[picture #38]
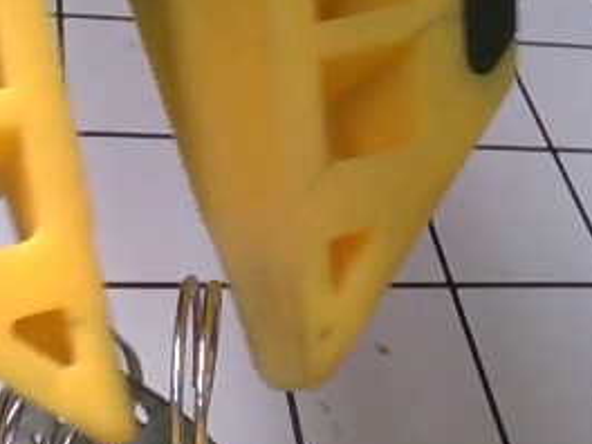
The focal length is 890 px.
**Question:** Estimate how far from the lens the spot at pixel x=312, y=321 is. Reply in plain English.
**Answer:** I'd estimate 87 millimetres.

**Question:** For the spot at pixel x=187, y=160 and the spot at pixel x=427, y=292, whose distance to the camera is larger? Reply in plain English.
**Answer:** The spot at pixel x=427, y=292 is further away.

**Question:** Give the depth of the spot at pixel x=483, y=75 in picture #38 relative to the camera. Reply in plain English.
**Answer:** Roughly 89 millimetres from the viewpoint.

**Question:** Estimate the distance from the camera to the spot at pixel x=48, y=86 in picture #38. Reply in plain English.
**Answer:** The spot at pixel x=48, y=86 in picture #38 sits about 72 millimetres away.

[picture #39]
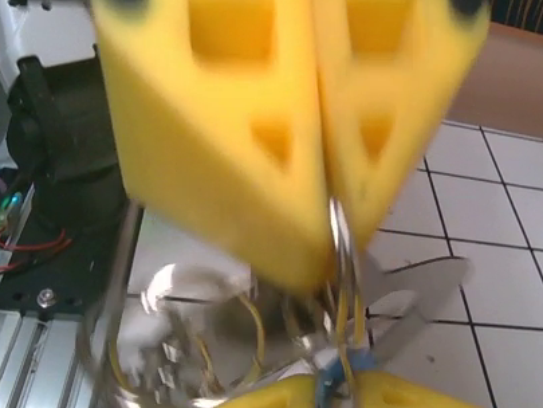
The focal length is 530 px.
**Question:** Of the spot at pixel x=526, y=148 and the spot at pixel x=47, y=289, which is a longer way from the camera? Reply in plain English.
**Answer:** The spot at pixel x=526, y=148, it's more distant.

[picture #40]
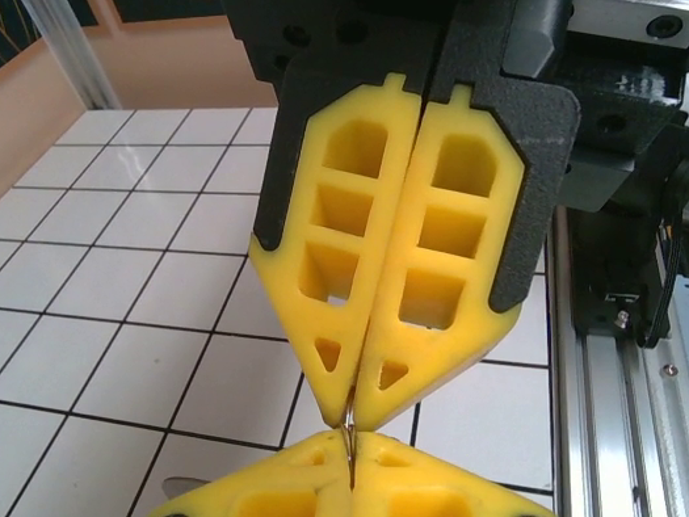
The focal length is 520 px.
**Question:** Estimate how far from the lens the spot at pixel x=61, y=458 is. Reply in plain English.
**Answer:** Depth: 419 millimetres.

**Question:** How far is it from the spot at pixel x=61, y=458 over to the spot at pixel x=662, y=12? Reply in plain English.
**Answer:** Around 484 millimetres, point to point.

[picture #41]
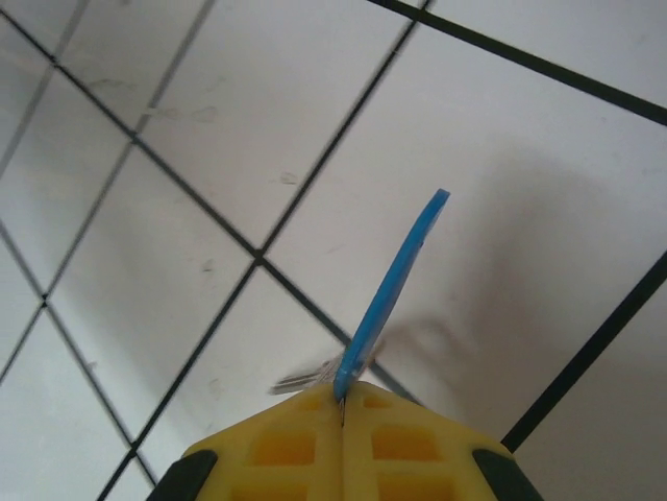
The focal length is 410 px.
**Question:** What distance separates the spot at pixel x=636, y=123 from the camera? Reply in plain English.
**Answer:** 104 millimetres, roughly.

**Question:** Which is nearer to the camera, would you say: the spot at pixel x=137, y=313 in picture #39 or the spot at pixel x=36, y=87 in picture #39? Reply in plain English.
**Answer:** The spot at pixel x=36, y=87 in picture #39 is closest.

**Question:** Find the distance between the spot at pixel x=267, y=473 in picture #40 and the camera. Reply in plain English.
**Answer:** It's about 74 millimetres away.

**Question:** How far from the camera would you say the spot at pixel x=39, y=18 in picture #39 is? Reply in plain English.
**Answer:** It's roughly 347 millimetres from the lens.

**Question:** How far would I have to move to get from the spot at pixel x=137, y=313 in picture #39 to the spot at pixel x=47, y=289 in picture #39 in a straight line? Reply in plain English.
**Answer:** About 65 millimetres.

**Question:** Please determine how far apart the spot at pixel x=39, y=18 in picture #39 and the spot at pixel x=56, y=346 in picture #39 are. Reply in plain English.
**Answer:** About 220 millimetres apart.

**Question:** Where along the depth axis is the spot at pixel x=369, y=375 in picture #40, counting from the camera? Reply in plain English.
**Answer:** The depth is 94 millimetres.

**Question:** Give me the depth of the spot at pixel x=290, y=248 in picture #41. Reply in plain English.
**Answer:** About 148 millimetres from the camera.

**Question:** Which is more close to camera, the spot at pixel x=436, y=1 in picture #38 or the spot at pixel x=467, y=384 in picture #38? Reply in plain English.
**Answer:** The spot at pixel x=436, y=1 in picture #38 is closer.

